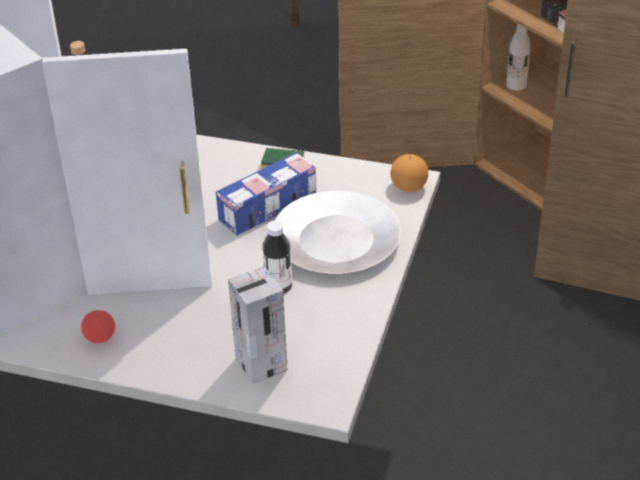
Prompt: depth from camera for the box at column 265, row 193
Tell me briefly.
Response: About 2.49 meters.

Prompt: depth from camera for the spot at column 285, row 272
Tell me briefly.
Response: About 2.33 meters.

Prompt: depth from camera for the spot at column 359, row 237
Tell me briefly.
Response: About 2.48 meters.

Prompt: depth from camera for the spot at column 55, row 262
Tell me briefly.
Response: About 2.28 meters.

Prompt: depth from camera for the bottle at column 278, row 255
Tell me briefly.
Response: About 2.30 meters.

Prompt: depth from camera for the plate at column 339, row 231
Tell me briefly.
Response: About 2.50 meters.

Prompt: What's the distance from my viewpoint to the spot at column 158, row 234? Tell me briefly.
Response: About 2.29 meters from the camera.

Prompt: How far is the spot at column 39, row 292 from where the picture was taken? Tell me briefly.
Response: 2.30 meters from the camera.

